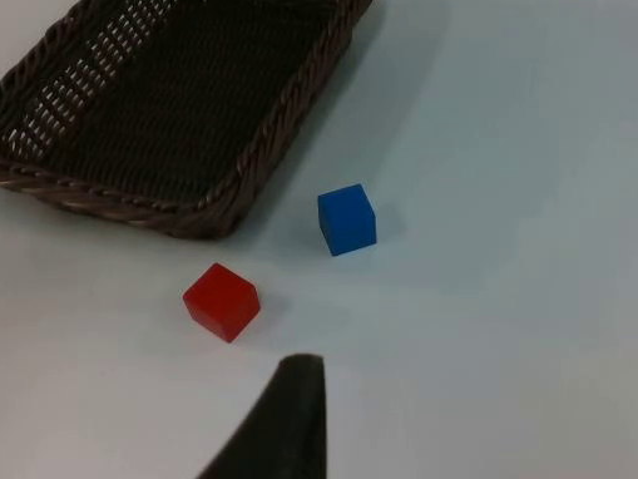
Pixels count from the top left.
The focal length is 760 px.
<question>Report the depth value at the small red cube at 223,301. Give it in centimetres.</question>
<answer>About 43.1 cm.</answer>
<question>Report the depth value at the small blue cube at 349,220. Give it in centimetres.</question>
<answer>About 46.2 cm.</answer>
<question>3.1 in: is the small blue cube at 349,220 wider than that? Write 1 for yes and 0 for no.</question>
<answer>0</answer>
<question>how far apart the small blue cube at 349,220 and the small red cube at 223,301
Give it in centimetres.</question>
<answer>About 8.9 cm.</answer>
